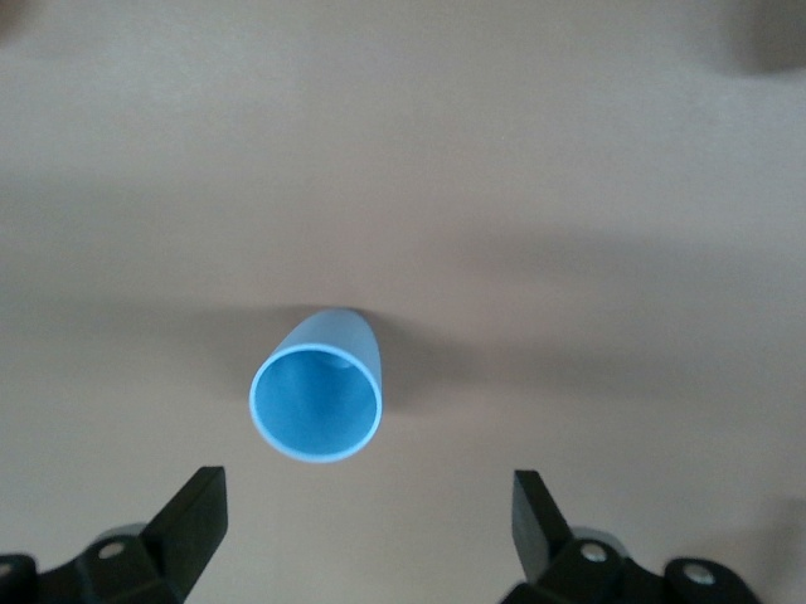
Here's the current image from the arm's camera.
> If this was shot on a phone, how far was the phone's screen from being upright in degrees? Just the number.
72
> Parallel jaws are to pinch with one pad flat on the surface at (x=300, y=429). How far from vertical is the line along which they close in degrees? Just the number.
85
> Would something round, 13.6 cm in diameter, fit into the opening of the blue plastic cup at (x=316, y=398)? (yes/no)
No.
